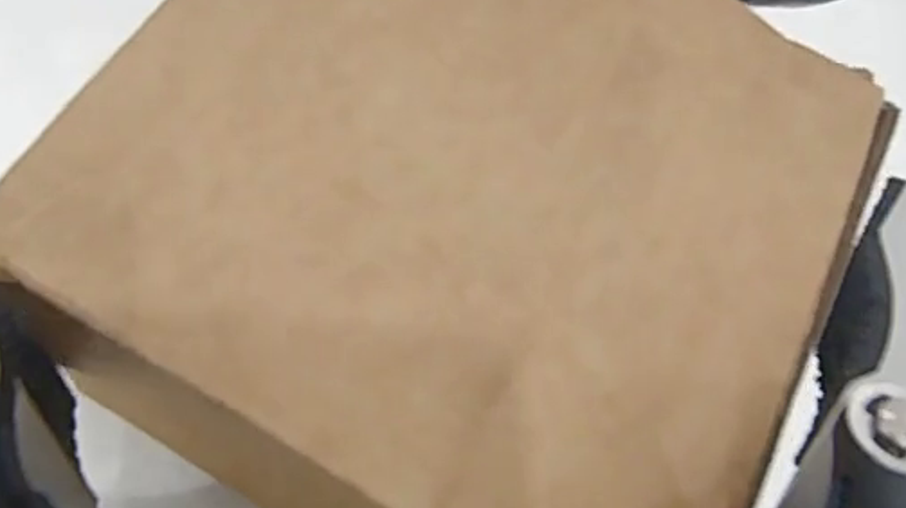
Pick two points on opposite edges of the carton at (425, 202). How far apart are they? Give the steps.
Physical size ~ 8.1 cm
Opposite edges: (145, 23), (778, 428)
Apparent size = sqrt((778 - 145)**2 + (428 - 23)**2) = 751 px
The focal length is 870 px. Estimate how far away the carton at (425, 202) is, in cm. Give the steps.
Distance from the camera = focal length * physical size / apparent size = 870 * 8.1 / 751 = 9.4 cm
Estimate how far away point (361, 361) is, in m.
0.08
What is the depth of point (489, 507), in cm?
7.8
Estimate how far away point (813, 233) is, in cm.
10.3
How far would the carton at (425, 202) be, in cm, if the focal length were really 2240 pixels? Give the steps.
Distance from the camera = focal length * physical size / apparent size = 2240 * 8.1 / 751 = 24.2 cm
